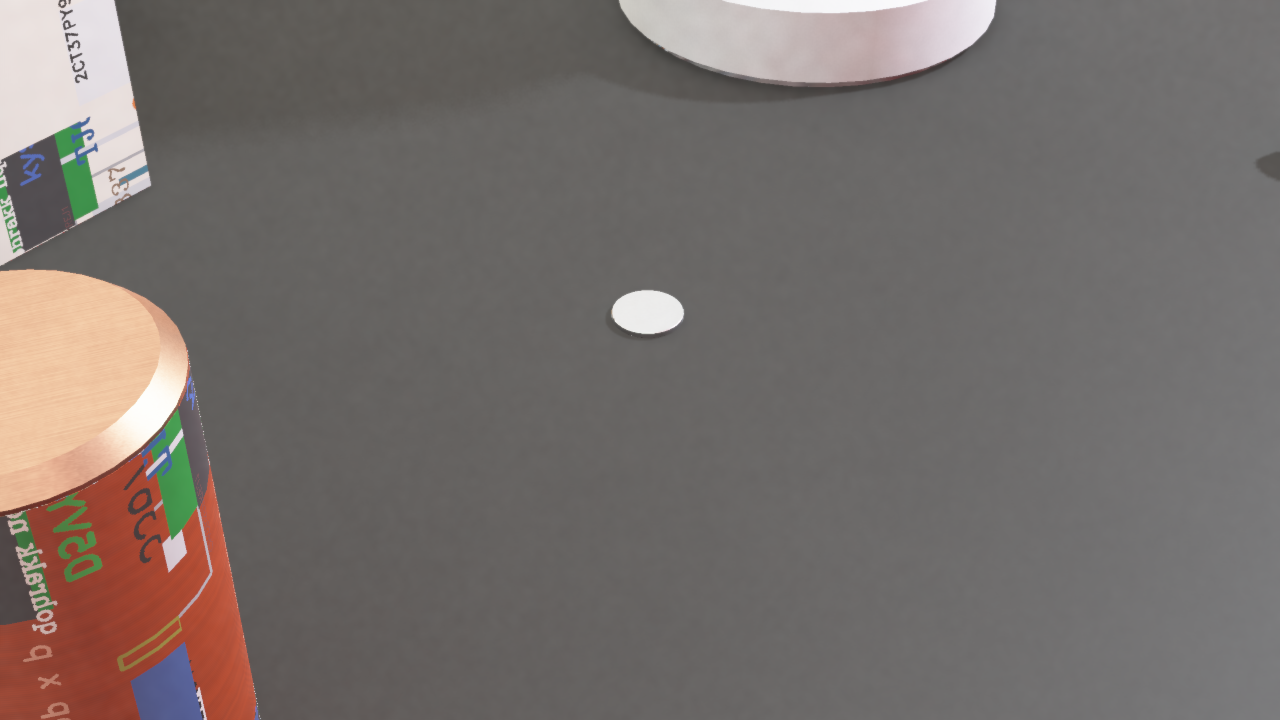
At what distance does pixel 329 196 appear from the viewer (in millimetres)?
563

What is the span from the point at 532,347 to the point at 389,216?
0.083 metres

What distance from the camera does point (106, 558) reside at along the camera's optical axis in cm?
29.2

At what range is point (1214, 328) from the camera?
1.672 ft

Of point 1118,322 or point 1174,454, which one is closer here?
point 1174,454

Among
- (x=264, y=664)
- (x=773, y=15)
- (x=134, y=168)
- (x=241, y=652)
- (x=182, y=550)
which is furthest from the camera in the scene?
(x=773, y=15)

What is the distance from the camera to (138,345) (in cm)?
30.3

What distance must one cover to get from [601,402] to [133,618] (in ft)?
0.650

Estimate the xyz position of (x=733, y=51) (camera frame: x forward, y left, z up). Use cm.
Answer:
(61.4, -3.3, 10.8)

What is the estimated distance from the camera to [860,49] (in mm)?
608

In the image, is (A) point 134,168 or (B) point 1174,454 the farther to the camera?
(A) point 134,168

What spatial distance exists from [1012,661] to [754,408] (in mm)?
107

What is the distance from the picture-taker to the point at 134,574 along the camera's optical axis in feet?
0.978

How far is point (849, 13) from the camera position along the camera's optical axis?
59.8 cm

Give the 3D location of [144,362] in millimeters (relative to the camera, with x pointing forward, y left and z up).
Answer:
(299, 85, 0)

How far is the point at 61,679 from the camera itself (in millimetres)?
300

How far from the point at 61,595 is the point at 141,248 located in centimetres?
26.7

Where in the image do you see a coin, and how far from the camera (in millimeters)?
[647,314], 511 millimeters
